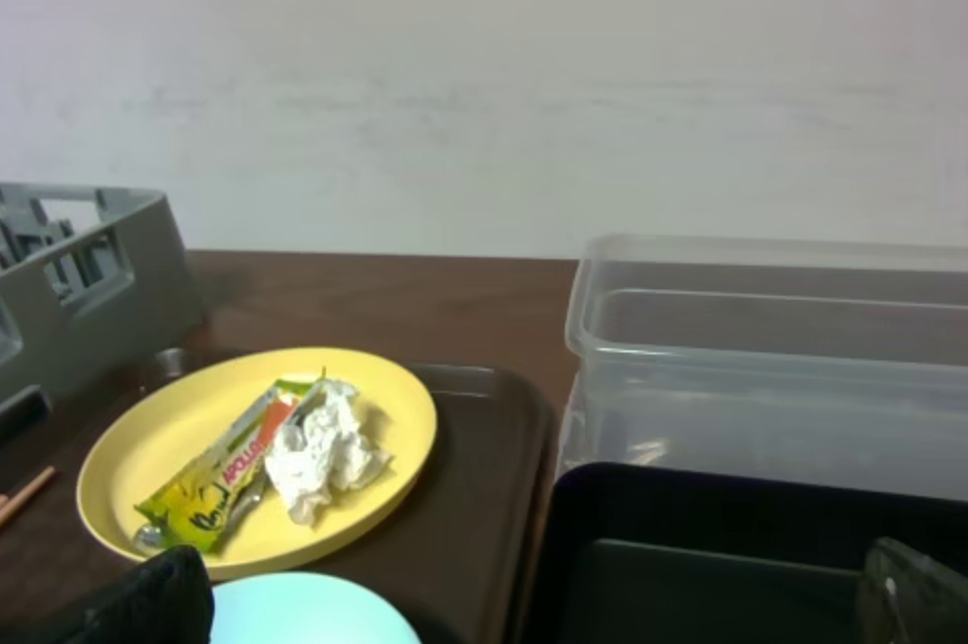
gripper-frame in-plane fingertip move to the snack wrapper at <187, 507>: Left: 6.5 in and down: 5.0 in.
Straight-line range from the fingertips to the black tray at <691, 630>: 8.3 in.
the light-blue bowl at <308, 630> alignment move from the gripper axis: Left: 3.2 in and down: 4.9 in.
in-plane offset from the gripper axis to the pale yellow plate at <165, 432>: Left: 8.4 in and down: 5.0 in.
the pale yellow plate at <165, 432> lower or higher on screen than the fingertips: Higher.
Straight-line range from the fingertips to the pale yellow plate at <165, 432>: 14.2 in.
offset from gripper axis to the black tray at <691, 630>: Right: 2.8 in and down: 5.8 in.
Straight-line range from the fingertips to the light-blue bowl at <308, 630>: 7.2 in.
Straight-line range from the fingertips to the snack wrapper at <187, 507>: 11.1 in.
